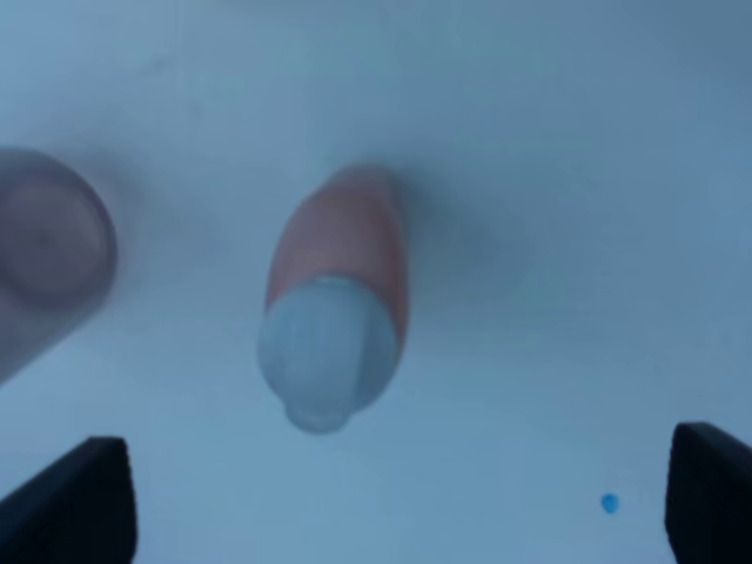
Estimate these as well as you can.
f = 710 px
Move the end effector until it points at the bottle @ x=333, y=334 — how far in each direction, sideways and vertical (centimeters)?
1.3 centimeters left and 1.3 centimeters up should do it.

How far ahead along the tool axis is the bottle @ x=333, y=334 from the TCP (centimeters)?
Close to 2.5 centimeters.

